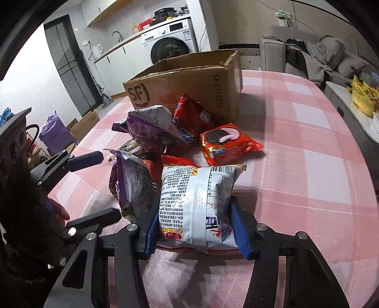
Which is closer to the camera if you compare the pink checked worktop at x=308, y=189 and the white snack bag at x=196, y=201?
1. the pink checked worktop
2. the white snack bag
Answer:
2. the white snack bag
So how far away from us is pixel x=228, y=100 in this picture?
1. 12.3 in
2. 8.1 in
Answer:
2. 8.1 in
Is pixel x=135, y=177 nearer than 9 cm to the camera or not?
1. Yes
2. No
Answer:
2. No
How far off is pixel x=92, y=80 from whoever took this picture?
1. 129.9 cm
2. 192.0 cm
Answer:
2. 192.0 cm
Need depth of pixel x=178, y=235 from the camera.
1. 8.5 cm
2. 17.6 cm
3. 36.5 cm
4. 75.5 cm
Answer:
1. 8.5 cm
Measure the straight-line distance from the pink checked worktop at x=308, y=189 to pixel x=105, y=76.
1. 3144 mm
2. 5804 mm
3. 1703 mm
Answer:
1. 3144 mm
